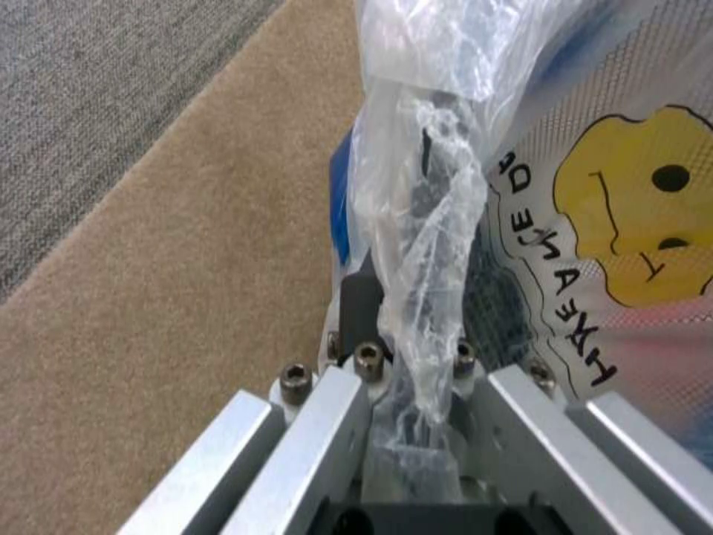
Comparing point [304, 221] and point [336, 88], the smaller distance from the camera belongs to point [304, 221].
Relative to point [539, 324], point [167, 209] is further back by 12 cm.
The range from the camera to point [631, 50] is 16 cm.
Point [92, 201] appears at a camera distance of 35 cm.
Point [523, 250] is at a depth of 24 cm.
The direct distance between point [523, 250] and point [304, 221] works out to 23 cm.
